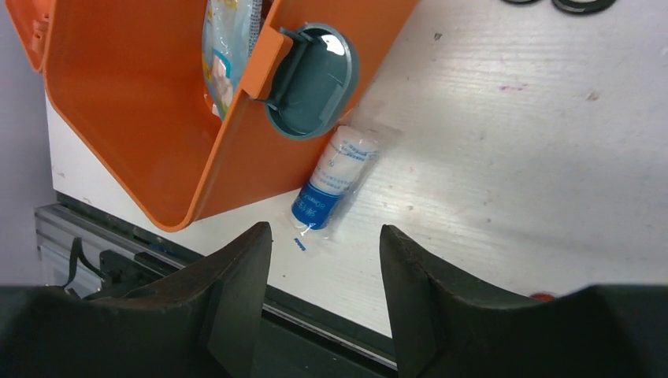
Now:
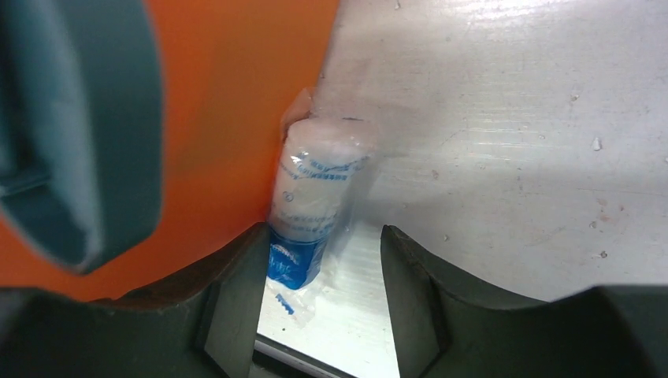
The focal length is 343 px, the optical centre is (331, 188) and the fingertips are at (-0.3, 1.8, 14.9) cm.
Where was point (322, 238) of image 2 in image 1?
[341, 195]
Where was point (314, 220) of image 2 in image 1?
[340, 181]
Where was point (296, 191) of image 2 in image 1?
[336, 161]
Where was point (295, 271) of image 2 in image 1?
[318, 215]
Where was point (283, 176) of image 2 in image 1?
[330, 150]
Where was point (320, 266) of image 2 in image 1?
[330, 219]
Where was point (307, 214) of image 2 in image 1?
[337, 176]
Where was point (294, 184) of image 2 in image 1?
[336, 156]
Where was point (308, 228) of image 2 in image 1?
[335, 186]
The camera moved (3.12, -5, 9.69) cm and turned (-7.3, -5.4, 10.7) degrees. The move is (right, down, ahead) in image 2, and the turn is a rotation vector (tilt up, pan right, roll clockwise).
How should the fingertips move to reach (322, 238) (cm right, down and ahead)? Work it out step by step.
In image 1: (341, 195)
Lens distortion: small
Corrected for the turn = (341, 195) rotated by (7.3, 5.4, -10.7) degrees = (371, 146)
Disparity in y = 146 - 238 = -92 px
Pixels from centre = 146 - 188 = -42 px
Depth = (focal length * move down - pixels from centre * move ahead) / disparity = (343 * (-5) - (-42) * 9.69) / (-92) = (-1715 - (-406.98)) / (-92) = -1308.02 / (-92) = 14.2 cm
Right of the camera = (x - centre x) * depth / focal length = (322 - 331) * 14.2 / 343 = -0.4 cm
Down from the camera = (y - centre y) * depth / focal length = (238 - 188) * 14.2 / 343 = 2.1 cm
From the fingertips = (right, down, depth) - fingertips = (-0.4, 2.1, 14.2) - (-0.3, 1.8, 14.9) = (-0.1, 0.3, -0.7) cm
Would closing now pinch that exact spot? yes
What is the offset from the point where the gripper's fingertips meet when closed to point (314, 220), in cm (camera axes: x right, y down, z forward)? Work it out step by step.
In image 1: (340, 181)
Lens distortion: small
Corrected for the turn = (340, 181) rotated by (7.3, 5.4, -10.7) degrees = (367, 132)
Disparity in y = 132 - 220 = -88 px
Pixels from centre = 132 - 188 = -56 px
Depth = (focal length * move down - pixels from centre * move ahead) / disparity = (343 * (-5) - (-56) * 9.69) / (-88) = (-1715 - (-542.64)) / (-88) = -1172.36 / (-88) = 13.3 cm
Right of the camera = (x - centre x) * depth / focal length = (314 - 331) * 13.3 / 343 = -0.7 cm
Down from the camera = (y - centre y) * depth / focal length = (220 - 188) * 13.3 / 343 = 1.2 cm
From the fingertips = (right, down, depth) - fingertips = (-0.7, 1.2, 13.3) - (-0.3, 1.8, 14.9) = (-0.4, -0.6, -1.6) cm
Would closing now pinch that exact spot? maybe
